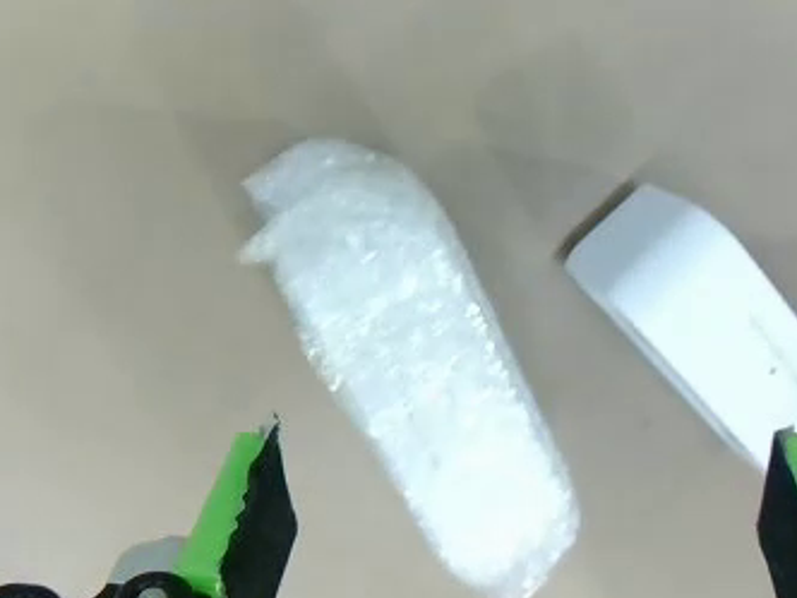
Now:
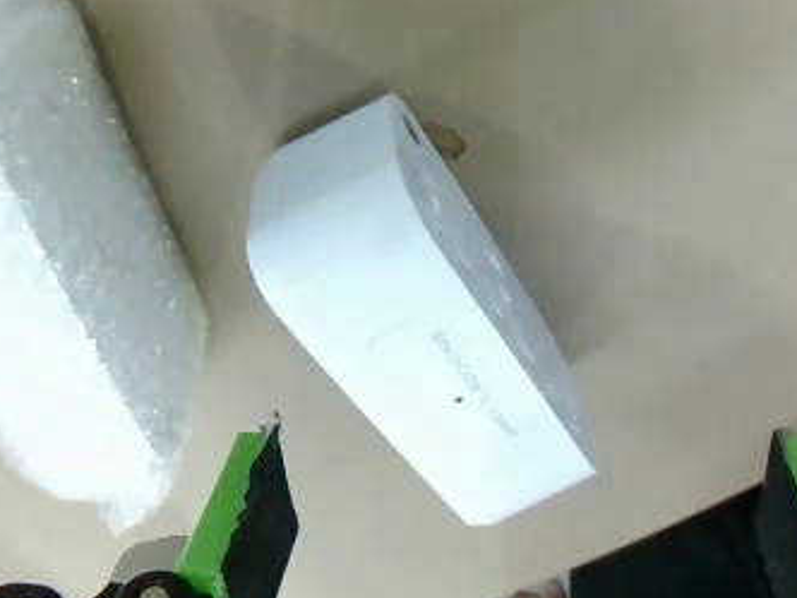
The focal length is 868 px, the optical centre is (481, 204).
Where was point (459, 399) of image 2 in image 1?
[773, 370]
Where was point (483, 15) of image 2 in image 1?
[683, 115]
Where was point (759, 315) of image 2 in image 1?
out of view
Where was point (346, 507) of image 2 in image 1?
[643, 568]
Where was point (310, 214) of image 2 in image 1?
[653, 257]
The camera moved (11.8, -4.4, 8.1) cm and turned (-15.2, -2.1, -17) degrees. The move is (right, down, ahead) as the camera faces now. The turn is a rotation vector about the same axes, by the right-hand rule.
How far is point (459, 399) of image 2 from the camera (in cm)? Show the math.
Same point in image 1: (773, 370)
Lens distortion: too large to triangulate
Depth by eye ≈ 24.0 cm
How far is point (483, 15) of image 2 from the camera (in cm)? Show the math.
Same point in image 1: (683, 115)
Lens distortion: small
Corrected for the turn = (683, 115) rotated by (15.2, 2.1, 17) degrees = (783, -54)
Parallax in x = 783 - 483 = 300 px
Pixels from centre = 783 - 481 = 302 px
Depth = (focal length * move right - pixels from centre * move ahead) / parallax = (868 * 11.8 - 302 * 8.1) / 300 = (10242.4 - 2446.2) / 300 = 7796.2 / 300 = 26.0 cm
